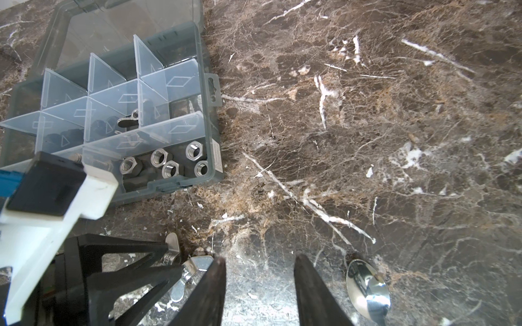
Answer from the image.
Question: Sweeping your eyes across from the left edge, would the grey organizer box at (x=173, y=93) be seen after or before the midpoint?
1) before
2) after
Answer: 1)

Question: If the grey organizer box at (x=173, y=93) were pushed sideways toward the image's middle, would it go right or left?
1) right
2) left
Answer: 1)

